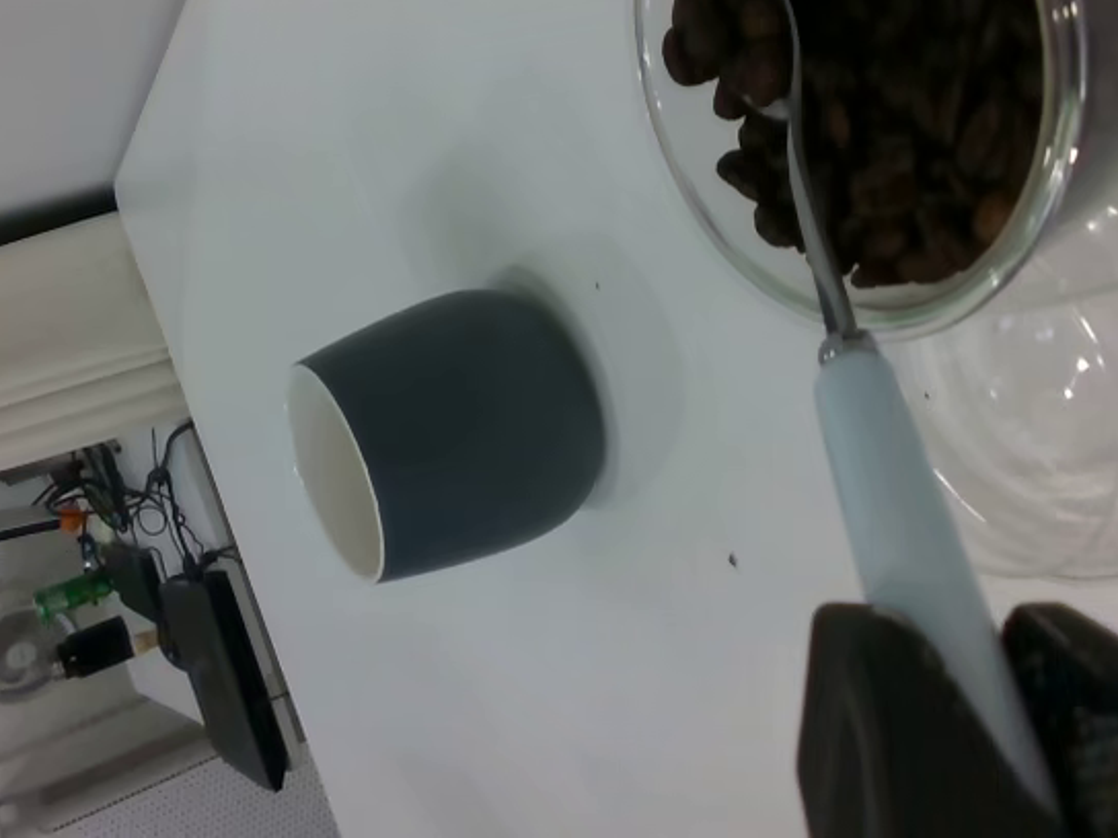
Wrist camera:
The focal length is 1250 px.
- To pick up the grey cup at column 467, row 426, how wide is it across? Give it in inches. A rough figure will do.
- 4 inches
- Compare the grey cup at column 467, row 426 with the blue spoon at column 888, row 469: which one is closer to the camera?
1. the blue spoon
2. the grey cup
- 1
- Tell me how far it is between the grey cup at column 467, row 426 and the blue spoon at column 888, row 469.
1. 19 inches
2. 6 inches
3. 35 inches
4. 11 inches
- 4
